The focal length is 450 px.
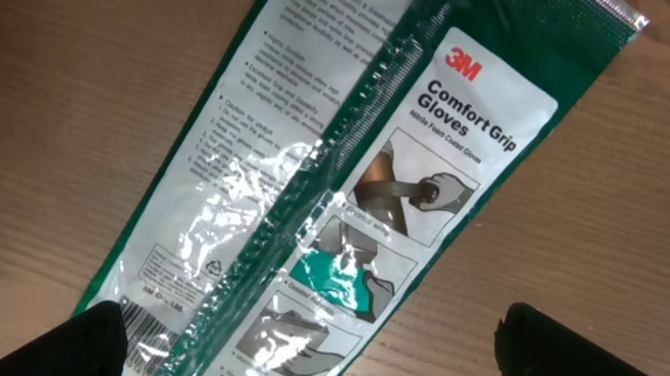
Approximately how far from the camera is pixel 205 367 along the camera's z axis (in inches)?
8.81

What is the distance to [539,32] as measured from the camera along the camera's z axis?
183 mm

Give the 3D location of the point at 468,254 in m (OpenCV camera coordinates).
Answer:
(0.066, 0.033, 0.226)

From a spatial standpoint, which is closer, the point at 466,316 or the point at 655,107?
the point at 655,107

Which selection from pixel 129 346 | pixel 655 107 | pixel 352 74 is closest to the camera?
pixel 352 74

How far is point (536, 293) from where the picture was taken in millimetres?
233

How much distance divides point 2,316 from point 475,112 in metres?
0.268

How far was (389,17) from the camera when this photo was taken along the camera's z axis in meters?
0.178

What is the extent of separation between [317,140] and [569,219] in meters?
0.129

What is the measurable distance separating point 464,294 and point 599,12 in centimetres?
14.2

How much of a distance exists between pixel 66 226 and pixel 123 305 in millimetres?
50

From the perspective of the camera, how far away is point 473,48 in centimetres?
18.2

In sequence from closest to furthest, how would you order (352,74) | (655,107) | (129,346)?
(352,74) → (655,107) → (129,346)

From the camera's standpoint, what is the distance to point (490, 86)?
187mm

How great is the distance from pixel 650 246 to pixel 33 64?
12.03 inches

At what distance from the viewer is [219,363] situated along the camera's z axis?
223mm

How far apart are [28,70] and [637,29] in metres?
0.268

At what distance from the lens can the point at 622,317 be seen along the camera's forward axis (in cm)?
23.9

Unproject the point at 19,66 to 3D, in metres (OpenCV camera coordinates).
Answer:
(-0.145, -0.056, 0.192)

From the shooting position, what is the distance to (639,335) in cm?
24.2

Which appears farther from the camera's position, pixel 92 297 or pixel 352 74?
pixel 92 297

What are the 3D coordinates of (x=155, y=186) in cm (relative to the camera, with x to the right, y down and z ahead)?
(-8.4, -0.1, 20.2)
